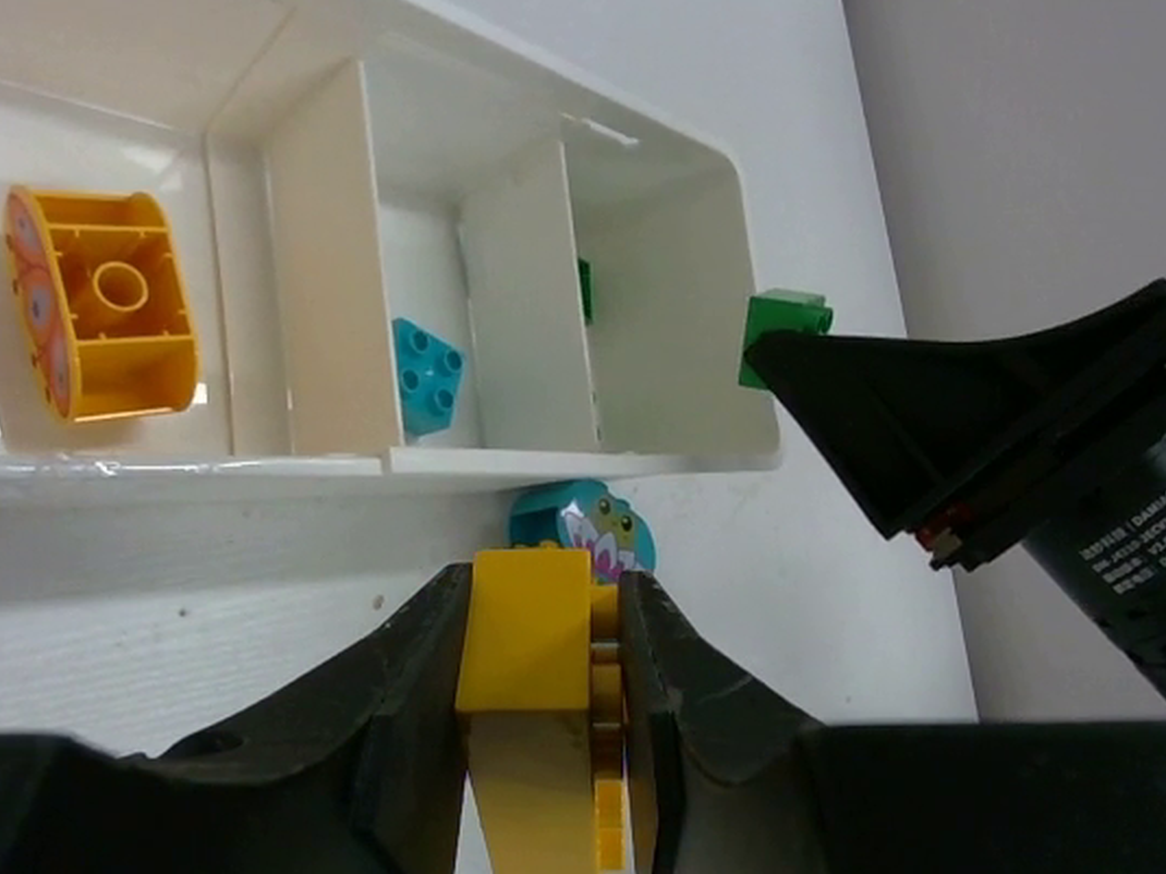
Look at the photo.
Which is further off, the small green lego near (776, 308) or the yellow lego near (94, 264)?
The small green lego.

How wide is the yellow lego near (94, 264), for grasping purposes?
Around 4.5 cm.

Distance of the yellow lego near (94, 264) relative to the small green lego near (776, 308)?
Around 20.2 cm.

